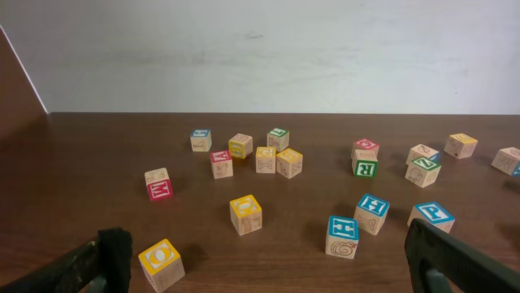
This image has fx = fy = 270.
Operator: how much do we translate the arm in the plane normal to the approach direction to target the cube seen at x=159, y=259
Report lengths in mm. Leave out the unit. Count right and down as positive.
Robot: -96, +136
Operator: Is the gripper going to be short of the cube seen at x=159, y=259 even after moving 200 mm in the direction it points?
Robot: No
